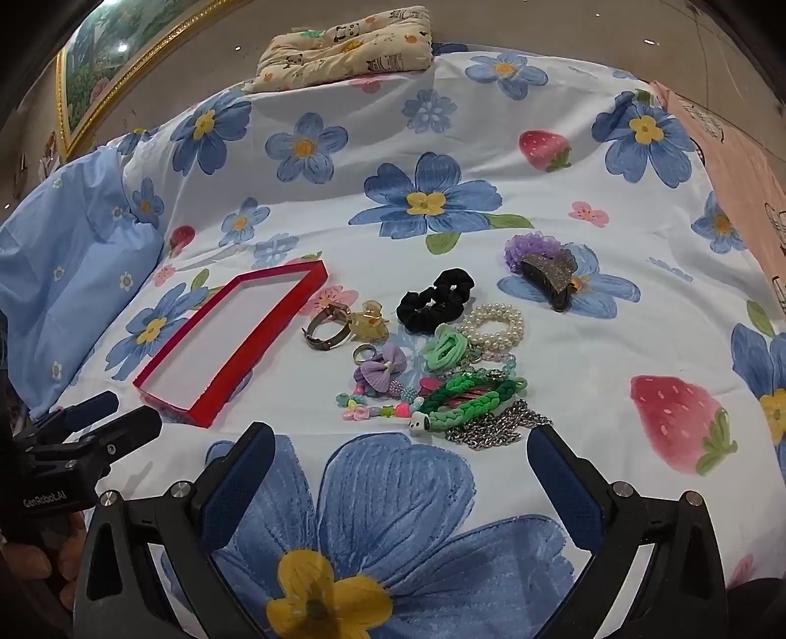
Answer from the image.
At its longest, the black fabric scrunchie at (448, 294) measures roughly 9 cm.
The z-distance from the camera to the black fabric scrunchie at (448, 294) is 32 cm.
